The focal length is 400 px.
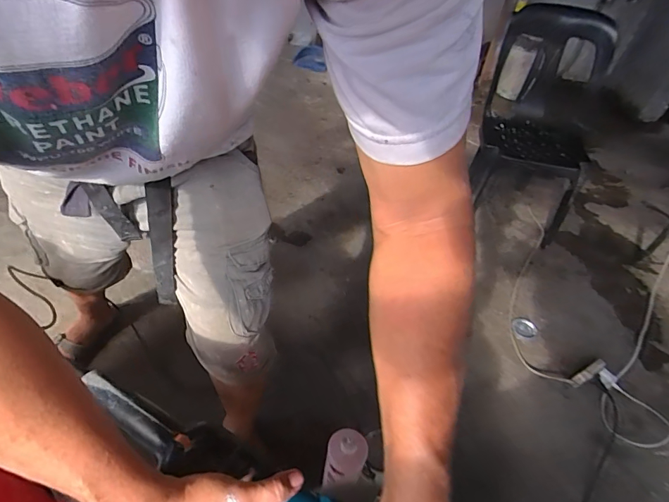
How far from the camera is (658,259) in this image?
1.58m

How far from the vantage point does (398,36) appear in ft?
0.71

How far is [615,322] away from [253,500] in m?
1.43

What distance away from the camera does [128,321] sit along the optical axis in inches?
43.90

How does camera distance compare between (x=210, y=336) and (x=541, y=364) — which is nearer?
(x=210, y=336)

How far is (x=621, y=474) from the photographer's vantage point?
1007mm

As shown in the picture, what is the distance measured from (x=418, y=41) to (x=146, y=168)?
0.28 m

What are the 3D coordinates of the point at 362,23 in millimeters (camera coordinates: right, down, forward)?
(15, -124, 217)

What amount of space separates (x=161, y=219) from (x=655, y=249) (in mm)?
1890

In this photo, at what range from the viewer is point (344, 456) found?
76.5 centimetres

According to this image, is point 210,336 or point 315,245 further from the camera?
point 315,245

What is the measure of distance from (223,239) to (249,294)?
0.300 ft

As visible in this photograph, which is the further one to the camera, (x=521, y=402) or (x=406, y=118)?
(x=521, y=402)

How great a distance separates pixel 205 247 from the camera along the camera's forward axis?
54.0cm

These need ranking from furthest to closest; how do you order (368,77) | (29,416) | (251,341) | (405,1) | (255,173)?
(251,341) > (255,173) > (29,416) > (368,77) > (405,1)

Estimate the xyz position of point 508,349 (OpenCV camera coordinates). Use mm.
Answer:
(547, 310, 1253)

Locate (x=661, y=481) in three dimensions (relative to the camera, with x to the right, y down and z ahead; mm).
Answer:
(829, 584, 1007)

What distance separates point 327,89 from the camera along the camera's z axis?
2.13 metres

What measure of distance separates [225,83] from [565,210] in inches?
60.91

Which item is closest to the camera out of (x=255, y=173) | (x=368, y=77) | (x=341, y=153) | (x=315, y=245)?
(x=368, y=77)

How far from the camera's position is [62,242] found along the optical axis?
64.1cm

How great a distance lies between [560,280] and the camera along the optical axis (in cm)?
153.4

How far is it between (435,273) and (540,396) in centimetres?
104.0
